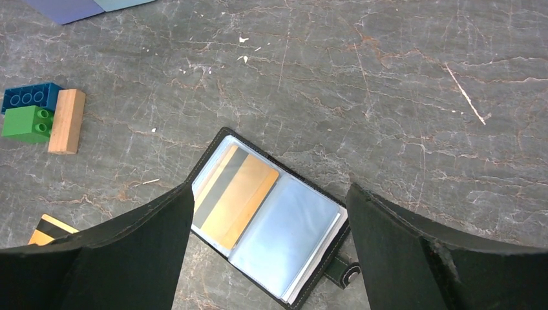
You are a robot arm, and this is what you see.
Q: What's the span of the gold plastic credit card near x=232, y=190 along its longest direction?
A: 8.6 cm
Q: Find the true width of the gold plastic credit card near x=232, y=190.
A: 5.8 cm
Q: Please tell me how long the tan wooden block near x=71, y=99 is.
A: 7.6 cm
